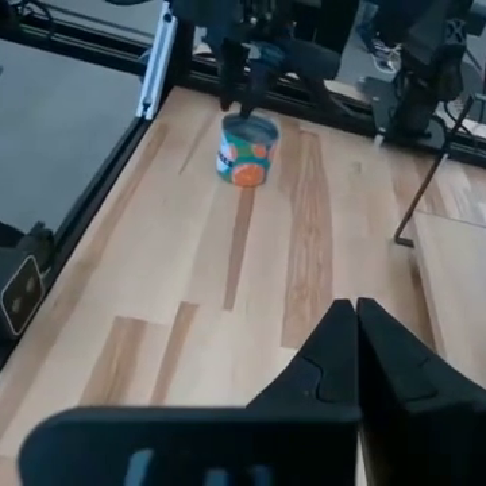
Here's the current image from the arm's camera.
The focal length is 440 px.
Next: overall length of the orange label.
3.3 inches.
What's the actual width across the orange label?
2.4 inches.
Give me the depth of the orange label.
18.5 inches.
